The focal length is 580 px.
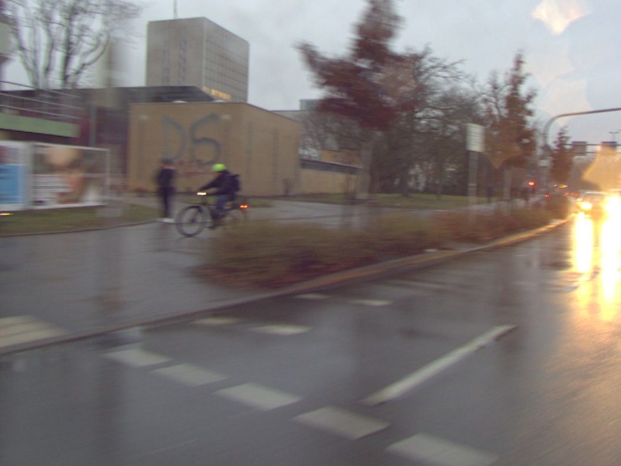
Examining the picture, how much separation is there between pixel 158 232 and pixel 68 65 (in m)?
34.5

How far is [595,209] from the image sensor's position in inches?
1423

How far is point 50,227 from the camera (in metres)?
13.0

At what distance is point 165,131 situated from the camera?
37.2 m

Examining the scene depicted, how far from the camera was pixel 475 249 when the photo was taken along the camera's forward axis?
56.2 feet

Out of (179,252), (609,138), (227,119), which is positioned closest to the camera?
(179,252)

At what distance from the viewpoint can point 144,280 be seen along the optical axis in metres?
8.28

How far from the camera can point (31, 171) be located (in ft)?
48.7

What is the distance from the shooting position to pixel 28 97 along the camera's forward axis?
627 inches

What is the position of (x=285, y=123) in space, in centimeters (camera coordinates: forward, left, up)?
(4262, 190, 785)

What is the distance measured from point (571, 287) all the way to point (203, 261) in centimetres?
575

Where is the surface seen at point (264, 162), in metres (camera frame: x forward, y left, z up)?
(39.36, 3.14, 4.63)

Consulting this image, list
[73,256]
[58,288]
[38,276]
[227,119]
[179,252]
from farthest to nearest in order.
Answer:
[227,119] > [179,252] > [73,256] > [38,276] > [58,288]

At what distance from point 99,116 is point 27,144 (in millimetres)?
46806

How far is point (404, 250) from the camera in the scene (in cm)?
1240

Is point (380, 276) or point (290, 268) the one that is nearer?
point (290, 268)

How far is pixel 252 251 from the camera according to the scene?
29.8ft

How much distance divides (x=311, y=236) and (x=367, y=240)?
6.53ft

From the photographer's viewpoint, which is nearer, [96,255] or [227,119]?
[96,255]

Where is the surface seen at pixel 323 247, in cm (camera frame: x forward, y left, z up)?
(948, -21, -21)

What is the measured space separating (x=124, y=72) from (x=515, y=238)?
14834 mm

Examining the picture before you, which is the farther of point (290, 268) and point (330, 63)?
point (330, 63)

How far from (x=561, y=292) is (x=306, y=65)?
6037mm
